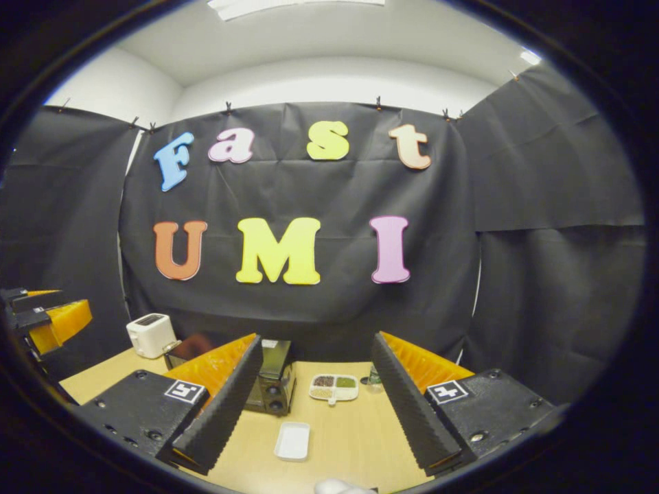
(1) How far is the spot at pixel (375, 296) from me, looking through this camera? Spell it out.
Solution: eight hundred fifty-seven millimetres
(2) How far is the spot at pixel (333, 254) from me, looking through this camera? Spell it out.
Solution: eight hundred seventy-eight millimetres
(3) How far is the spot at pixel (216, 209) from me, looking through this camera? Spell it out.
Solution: eight hundred seventy-four millimetres
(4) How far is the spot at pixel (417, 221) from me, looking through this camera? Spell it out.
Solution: eight hundred seventy-one millimetres
